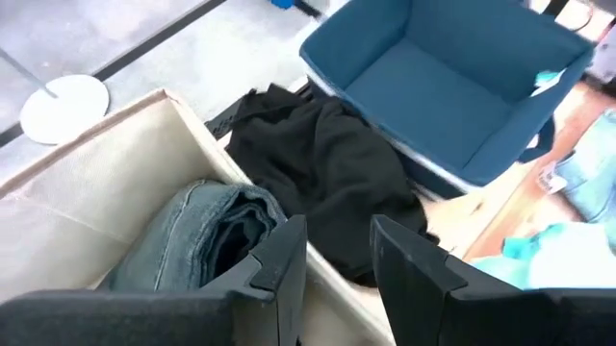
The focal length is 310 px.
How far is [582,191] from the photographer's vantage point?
42.8 cm

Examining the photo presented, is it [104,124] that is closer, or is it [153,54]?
[104,124]

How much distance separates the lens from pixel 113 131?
0.253m

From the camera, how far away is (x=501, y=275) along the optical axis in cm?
22.9

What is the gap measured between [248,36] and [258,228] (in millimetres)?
1760

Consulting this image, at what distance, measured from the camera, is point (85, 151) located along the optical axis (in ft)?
0.805

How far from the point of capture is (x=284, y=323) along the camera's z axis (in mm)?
65

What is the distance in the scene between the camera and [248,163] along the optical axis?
0.423 meters

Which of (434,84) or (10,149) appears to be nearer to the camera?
(434,84)

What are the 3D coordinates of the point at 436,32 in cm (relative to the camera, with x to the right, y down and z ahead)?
(20.8, -24.0, 51.4)

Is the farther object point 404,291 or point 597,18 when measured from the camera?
point 597,18

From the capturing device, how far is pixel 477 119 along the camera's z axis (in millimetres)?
494

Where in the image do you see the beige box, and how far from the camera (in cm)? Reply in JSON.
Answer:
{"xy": [87, 183], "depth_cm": 26.6}

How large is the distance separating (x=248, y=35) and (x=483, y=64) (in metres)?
1.513

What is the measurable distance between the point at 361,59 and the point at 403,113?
0.111m

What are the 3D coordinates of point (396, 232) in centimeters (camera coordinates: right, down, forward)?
(2.4, 1.6, 8.8)

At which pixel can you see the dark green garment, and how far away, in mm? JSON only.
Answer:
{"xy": [192, 239], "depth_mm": 180}

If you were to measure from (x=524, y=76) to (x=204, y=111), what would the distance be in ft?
4.458

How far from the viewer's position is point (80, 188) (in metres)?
0.265
